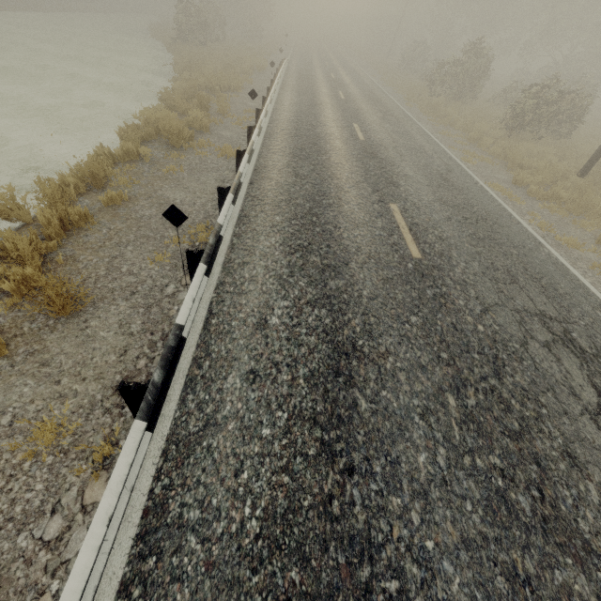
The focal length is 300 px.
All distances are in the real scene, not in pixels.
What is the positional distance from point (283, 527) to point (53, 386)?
2.91m

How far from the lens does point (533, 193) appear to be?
984cm

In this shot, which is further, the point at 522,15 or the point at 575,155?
the point at 522,15

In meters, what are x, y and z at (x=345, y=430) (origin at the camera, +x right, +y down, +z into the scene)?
(0.47, 1.37, 3.16)

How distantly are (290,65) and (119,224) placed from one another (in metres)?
26.0

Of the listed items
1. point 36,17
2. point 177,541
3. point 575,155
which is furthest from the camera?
point 36,17

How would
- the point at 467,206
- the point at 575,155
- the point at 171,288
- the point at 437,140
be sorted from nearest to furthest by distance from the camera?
1. the point at 171,288
2. the point at 467,206
3. the point at 437,140
4. the point at 575,155

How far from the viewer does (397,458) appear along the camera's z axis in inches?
118

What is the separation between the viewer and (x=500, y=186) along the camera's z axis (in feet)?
32.1

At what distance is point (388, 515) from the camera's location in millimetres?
2648

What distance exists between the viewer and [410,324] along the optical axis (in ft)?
14.4

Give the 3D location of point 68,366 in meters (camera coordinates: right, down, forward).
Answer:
(-2.75, 0.78, 3.55)

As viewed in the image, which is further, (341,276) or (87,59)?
(87,59)

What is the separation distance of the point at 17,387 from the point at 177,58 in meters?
23.4

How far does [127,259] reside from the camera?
199 inches

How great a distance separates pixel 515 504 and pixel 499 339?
2267mm

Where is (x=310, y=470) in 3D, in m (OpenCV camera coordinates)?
(0.09, 1.61, 2.86)

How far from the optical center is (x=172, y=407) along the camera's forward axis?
3201 millimetres

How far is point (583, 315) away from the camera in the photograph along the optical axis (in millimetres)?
5195

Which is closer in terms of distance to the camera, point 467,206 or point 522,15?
point 467,206

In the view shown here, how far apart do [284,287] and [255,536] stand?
3099mm
